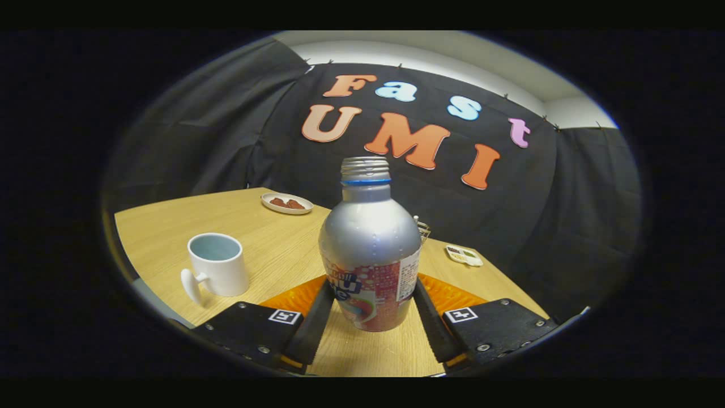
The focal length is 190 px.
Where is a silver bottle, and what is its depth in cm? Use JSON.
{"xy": [369, 233], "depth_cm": 9.2}
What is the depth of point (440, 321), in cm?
6.7
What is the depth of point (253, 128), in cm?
77.2
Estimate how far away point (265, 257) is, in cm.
28.5
